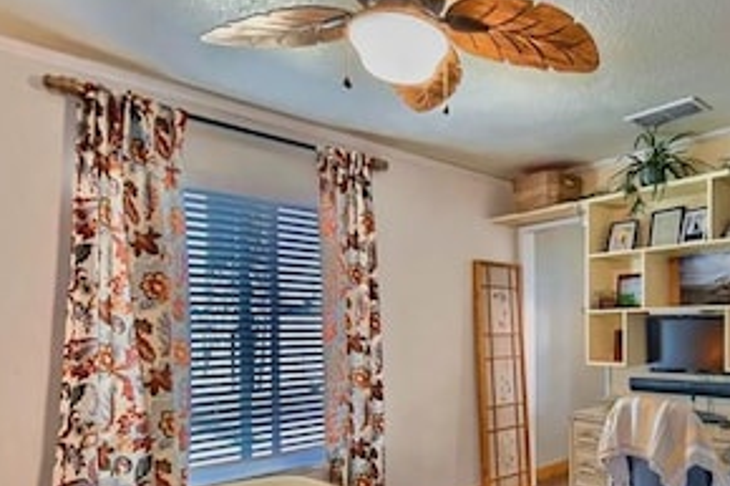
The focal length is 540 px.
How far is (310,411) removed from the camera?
3.39 metres

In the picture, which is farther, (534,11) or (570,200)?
(570,200)

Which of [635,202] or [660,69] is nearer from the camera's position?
[660,69]

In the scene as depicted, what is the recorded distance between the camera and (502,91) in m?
2.70

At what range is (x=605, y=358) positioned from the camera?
3.09 m

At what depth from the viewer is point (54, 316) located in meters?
2.84

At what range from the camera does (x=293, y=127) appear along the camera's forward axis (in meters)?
3.48

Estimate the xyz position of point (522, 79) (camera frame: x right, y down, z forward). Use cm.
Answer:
(77, -75, 255)

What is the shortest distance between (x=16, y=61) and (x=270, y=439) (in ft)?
6.63

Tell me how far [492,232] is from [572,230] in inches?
33.3

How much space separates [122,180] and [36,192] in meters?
0.31

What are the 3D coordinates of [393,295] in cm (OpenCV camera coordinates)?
(25, 36, 364)

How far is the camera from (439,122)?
3.19 meters

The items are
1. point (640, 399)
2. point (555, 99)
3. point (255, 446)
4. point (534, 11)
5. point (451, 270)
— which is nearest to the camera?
point (534, 11)

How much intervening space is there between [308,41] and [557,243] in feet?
10.5

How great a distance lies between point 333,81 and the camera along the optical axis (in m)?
2.82

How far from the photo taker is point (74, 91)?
293cm

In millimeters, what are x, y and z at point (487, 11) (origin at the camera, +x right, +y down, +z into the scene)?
(364, -619, 1558)

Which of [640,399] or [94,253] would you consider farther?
[94,253]

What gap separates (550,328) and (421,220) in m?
1.58

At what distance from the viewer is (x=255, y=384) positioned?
129 inches

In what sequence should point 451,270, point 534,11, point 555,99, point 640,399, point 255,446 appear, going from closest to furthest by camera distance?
point 534,11, point 640,399, point 555,99, point 255,446, point 451,270

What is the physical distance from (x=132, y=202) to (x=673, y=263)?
9.13 ft
